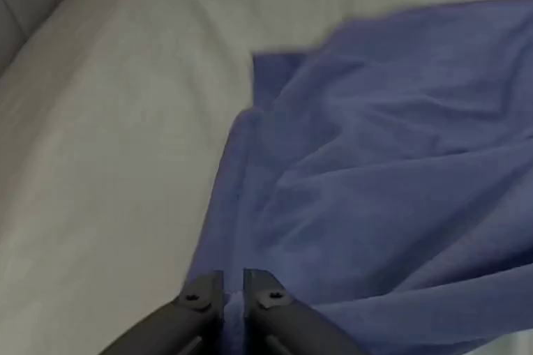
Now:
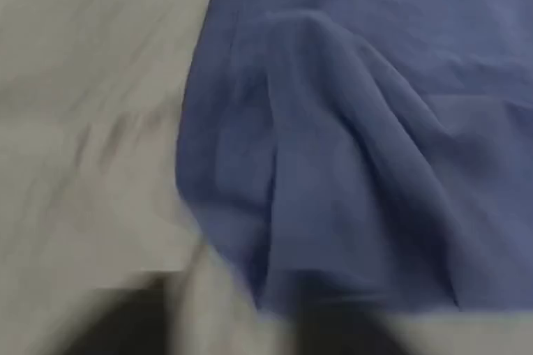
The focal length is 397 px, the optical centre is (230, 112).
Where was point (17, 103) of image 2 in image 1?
out of view
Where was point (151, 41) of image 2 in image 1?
out of view
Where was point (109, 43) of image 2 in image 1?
out of view
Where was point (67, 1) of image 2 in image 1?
[92, 321]
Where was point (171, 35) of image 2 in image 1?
out of view
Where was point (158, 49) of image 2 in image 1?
out of view
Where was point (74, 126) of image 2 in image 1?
out of view
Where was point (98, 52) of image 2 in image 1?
out of view
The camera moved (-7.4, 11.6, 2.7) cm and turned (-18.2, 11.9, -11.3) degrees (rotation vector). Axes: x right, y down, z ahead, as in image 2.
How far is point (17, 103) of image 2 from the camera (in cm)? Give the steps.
In image 1: out of view, so can't triangulate
Estimated depth ≈ 19.9 cm
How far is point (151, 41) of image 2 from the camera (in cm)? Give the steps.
In image 1: out of view, so can't triangulate
Estimated depth ≈ 22.1 cm
